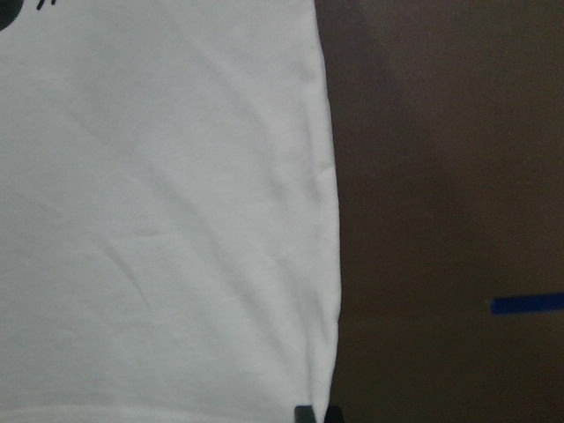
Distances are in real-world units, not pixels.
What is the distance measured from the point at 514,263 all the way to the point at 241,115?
17.7cm

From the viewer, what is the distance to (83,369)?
0.882 ft

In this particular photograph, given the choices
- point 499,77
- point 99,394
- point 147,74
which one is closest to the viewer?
point 499,77

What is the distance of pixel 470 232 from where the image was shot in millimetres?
231

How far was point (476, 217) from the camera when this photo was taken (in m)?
0.229

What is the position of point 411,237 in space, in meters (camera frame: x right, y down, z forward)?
(0.074, 0.016, 0.235)

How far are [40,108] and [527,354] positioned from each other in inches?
12.92

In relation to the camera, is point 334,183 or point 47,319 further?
point 47,319

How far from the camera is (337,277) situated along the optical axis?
229mm

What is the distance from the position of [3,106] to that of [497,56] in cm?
29.4

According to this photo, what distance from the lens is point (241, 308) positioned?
240mm

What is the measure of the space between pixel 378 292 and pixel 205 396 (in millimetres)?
125

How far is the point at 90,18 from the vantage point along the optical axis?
244 mm

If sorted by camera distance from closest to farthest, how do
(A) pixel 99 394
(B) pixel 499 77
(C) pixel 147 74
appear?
(B) pixel 499 77
(C) pixel 147 74
(A) pixel 99 394

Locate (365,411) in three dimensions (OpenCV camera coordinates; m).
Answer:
(0.051, 0.125, 0.253)

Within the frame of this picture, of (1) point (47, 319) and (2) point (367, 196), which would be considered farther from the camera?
(1) point (47, 319)

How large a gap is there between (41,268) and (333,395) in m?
0.205

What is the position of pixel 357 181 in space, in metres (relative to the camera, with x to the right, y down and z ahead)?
(0.043, -0.016, 0.236)

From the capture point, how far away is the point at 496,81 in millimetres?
219

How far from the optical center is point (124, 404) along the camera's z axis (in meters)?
0.266

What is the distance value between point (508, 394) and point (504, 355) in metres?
0.025

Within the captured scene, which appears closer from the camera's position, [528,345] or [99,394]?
[528,345]

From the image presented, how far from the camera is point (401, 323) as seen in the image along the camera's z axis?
0.796 feet
